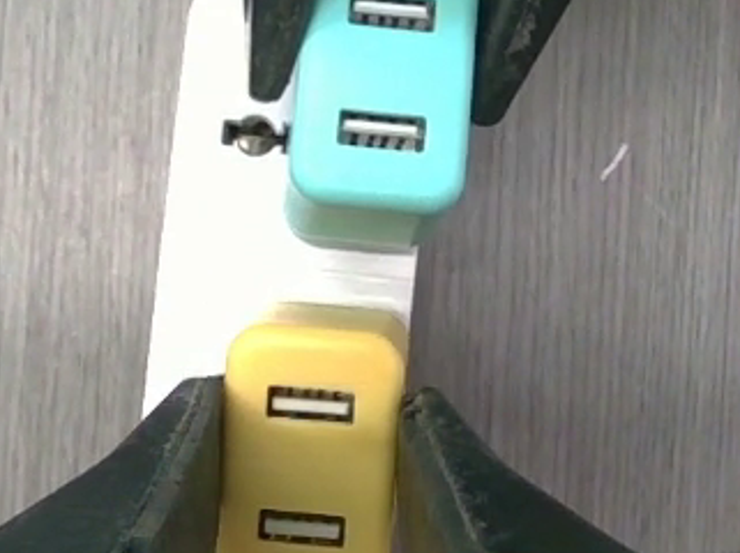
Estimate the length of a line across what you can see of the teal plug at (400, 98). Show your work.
Actual size ≈ 2.5 cm
Opposite edges: (295, 89), (469, 104)
Size in pixels = √((469 - 295)² + (104 - 89)²) = 175 px
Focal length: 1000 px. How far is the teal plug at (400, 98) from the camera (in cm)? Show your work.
Depth = focal length · actual size / size in pixels = 1000 · 2.5 / 175 = 14.3 cm
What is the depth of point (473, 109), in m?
0.157
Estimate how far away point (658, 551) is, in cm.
22.5
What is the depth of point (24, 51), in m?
0.217
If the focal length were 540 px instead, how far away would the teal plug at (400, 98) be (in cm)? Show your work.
Depth = focal length · actual size / size in pixels = 540 · 2.5 / 175 = 7.7 cm
